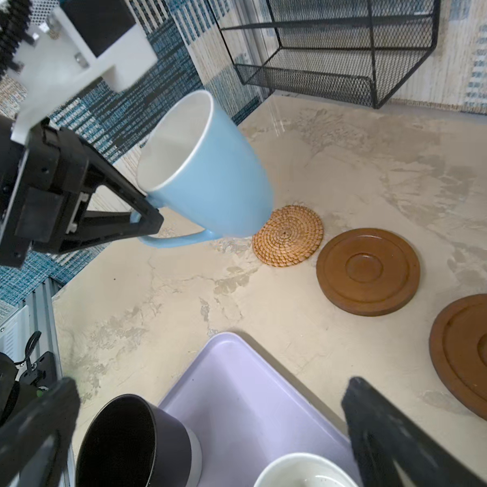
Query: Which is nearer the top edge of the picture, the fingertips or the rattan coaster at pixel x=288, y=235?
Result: the rattan coaster at pixel x=288, y=235
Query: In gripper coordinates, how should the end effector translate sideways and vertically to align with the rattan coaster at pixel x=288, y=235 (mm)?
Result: 121 mm to the right / 95 mm down
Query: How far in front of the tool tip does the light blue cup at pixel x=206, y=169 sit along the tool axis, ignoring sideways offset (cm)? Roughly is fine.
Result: about 13 cm
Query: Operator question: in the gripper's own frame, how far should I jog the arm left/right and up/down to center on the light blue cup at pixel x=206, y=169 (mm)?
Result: 1 mm to the left / 43 mm up
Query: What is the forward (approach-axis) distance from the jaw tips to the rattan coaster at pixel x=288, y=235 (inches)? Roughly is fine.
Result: about 12 in
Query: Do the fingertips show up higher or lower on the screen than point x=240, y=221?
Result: lower
